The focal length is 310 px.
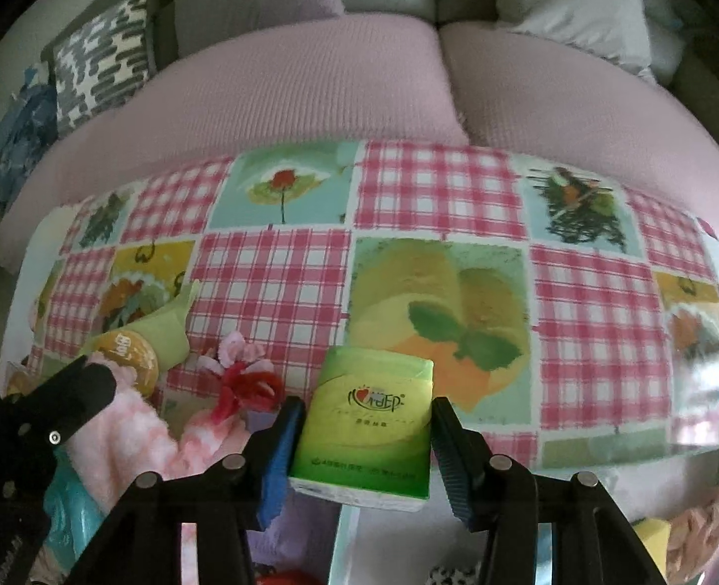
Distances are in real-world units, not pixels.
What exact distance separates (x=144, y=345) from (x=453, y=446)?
0.642 ft

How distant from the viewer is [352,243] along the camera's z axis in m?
0.204

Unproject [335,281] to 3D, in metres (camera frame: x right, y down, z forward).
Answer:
(-0.015, -0.007, 0.194)

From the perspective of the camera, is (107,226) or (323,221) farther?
(107,226)

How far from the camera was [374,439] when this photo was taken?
9.4 cm

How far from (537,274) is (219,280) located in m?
0.220

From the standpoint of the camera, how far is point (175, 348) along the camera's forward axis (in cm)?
17.9

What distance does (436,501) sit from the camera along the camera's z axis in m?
0.131

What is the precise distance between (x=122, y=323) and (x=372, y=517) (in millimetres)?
243

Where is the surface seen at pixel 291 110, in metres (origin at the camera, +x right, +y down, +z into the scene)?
(-0.076, -0.208, 0.300)

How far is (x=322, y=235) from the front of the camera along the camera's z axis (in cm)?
20.9

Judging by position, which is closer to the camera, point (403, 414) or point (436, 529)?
point (403, 414)

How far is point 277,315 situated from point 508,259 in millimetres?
155

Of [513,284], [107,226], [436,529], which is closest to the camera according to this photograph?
[436,529]

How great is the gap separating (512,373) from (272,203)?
0.676ft

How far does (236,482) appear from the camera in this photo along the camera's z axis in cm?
6.6

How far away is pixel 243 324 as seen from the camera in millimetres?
190

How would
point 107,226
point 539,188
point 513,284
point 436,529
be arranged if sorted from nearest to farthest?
point 436,529 < point 513,284 < point 539,188 < point 107,226

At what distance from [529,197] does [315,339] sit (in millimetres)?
189

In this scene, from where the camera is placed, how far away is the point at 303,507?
0.423 feet

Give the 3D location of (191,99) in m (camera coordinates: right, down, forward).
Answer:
(-0.263, -0.314, 0.364)

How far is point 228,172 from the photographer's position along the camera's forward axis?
9.87 inches

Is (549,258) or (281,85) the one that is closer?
(549,258)
